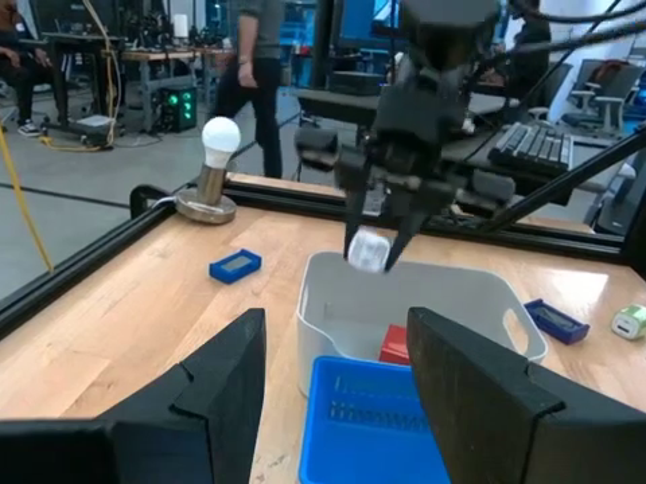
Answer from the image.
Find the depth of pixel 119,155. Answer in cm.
Approximately 377.8 centimeters.
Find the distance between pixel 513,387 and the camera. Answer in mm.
Approximately 67 millimeters.
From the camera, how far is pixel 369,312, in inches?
Approximately 18.4 inches.
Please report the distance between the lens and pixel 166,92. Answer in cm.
Approximately 461.6 centimeters.
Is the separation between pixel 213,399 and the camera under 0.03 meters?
No.
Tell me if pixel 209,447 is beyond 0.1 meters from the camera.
No.
